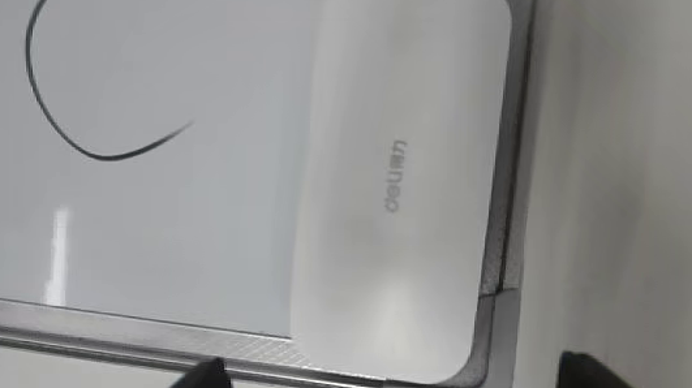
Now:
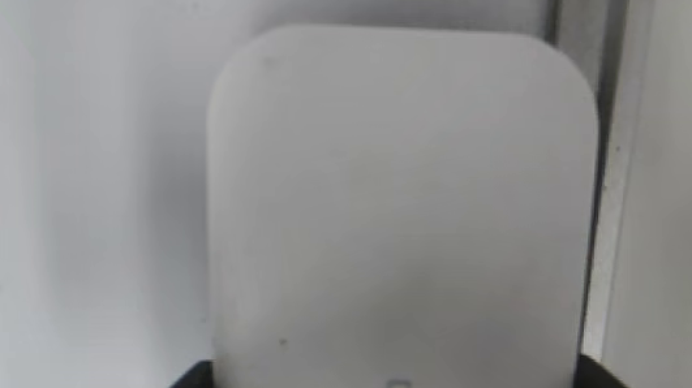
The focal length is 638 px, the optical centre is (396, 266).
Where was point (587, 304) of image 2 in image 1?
[522, 158]
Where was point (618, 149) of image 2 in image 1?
[545, 72]
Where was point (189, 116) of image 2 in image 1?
[309, 37]
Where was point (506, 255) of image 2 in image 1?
[462, 82]
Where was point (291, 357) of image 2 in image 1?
[346, 128]
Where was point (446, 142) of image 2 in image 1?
[436, 24]
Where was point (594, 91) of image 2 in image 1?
[528, 33]
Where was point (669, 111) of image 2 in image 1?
[578, 57]
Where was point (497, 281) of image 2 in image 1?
[456, 95]
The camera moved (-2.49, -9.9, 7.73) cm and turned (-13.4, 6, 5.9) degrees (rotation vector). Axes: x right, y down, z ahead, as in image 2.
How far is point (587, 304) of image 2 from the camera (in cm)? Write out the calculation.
In image 1: (522, 158)
Lens distortion: small
Without the rotation = (522, 158) rotated by (13.4, -6, -5.9) degrees = (440, -12)
Parallax in y = -12 - 304 = -316 px
Pixels from centre = -12 - 266 = -278 px
Depth = (focal length * move down - pixels from centre * move ahead) / parallax = (638 * (-9.9) - (-278) * 7.73) / (-316) = (-6316.2 - (-2148.94)) / (-316) = -4167.26 / (-316) = 13.2 cm
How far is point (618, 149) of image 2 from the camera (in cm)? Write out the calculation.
In image 1: (545, 72)
Lens distortion: small
Without the rotation = (545, 72) rotated by (13.4, -6, -5.9) degrees = (458, -114)
Parallax in y = -114 - 149 = -263 px
Pixels from centre = -114 - 266 = -380 px
Depth = (focal length * move down - pixels from centre * move ahead) / parallax = (638 * (-9.9) - (-380) * 7.73) / (-263) = (-6316.2 - (-2937.4)) / (-263) = -3378.8 / (-263) = 12.8 cm
